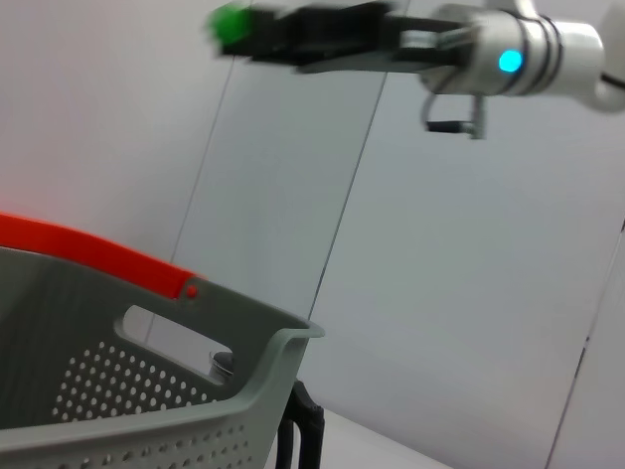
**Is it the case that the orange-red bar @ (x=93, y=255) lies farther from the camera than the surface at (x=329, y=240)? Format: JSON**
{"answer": false}

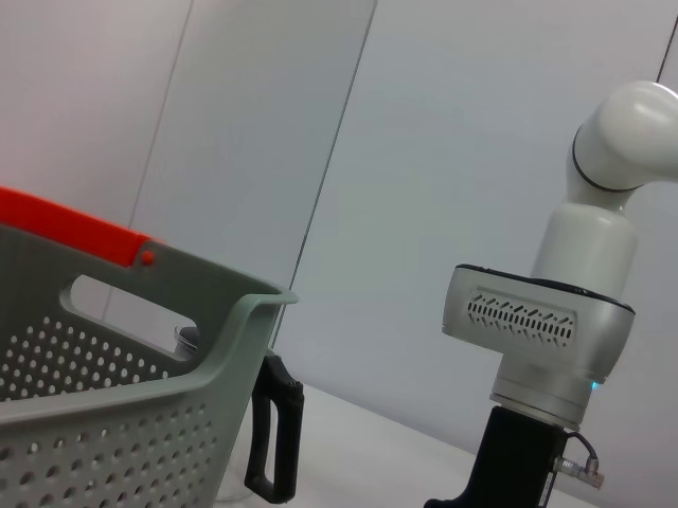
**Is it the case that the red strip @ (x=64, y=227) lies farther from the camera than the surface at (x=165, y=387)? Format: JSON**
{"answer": true}

